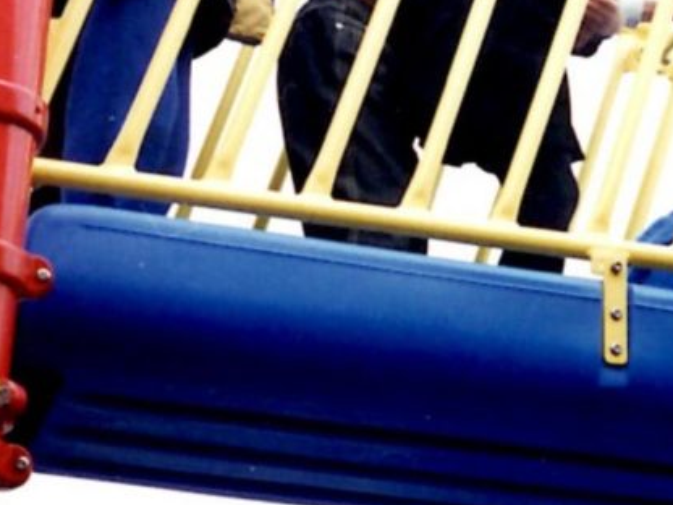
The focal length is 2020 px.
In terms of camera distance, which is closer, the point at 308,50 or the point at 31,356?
the point at 31,356

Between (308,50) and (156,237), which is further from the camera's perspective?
(308,50)

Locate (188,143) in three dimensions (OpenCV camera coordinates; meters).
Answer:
(-0.22, -0.16, 3.01)

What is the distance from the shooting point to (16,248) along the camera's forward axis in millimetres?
2271

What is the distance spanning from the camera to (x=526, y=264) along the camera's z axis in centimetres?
333

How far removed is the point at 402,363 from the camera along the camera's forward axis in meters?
2.67

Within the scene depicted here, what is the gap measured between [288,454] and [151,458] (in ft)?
0.75

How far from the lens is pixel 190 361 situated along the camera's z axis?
2.63m

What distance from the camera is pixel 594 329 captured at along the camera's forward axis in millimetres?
2741

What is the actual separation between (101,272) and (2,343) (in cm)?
38

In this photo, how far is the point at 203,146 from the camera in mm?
3122

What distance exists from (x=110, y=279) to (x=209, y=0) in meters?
0.61

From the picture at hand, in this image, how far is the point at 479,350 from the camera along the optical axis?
2.70 metres

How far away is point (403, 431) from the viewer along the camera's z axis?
277cm

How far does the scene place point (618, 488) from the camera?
9.73 feet

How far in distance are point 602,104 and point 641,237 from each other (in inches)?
15.9

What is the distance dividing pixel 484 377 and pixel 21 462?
2.40 ft

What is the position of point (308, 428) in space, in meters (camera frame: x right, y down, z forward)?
(-0.04, 0.24, 2.77)

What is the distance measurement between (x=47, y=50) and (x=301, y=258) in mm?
430

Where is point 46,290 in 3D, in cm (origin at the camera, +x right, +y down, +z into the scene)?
(-33, 4, 229)
